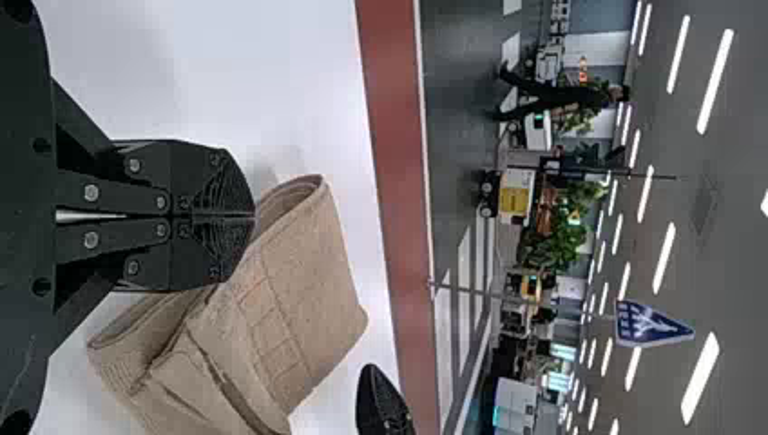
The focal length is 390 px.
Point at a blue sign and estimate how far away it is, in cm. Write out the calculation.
Location: (647, 328)
Edges: (616, 324), (683, 324)
Span in the image = 683 - 616 = 67 px
True span ≈ 47.0 cm
Depth = focal length × true span / span in the image = 390 × 47.0 / 67 = 273.6 cm
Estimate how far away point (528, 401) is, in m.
7.404
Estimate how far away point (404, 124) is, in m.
2.883
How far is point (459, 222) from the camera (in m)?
4.712
